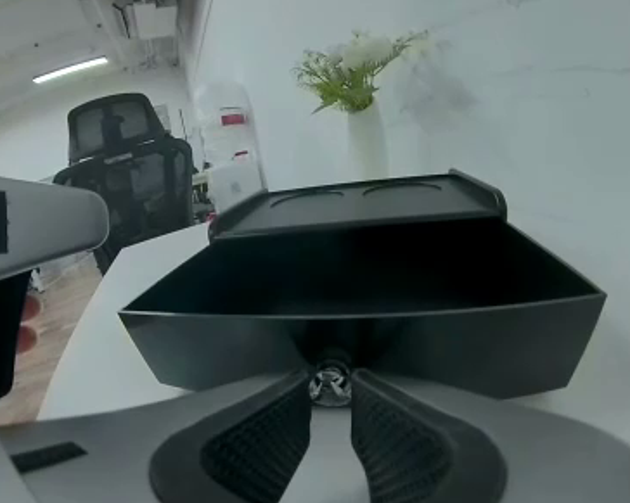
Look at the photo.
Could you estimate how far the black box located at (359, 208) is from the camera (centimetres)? 19.3 centimeters
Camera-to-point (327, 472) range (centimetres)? 10.3 centimeters
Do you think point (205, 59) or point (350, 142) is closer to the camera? point (350, 142)
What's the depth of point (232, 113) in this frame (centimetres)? 129.3 centimeters
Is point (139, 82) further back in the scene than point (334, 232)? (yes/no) yes
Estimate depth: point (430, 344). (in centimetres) 10.6 centimeters
